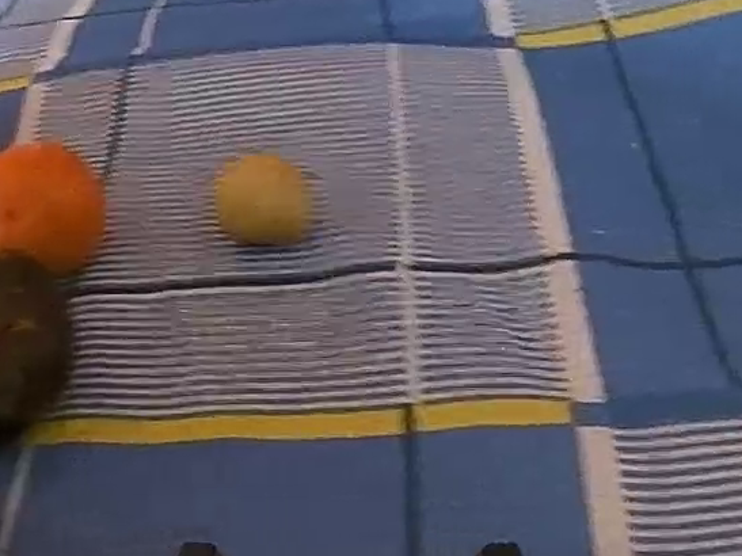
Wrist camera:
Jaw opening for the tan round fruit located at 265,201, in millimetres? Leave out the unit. 26
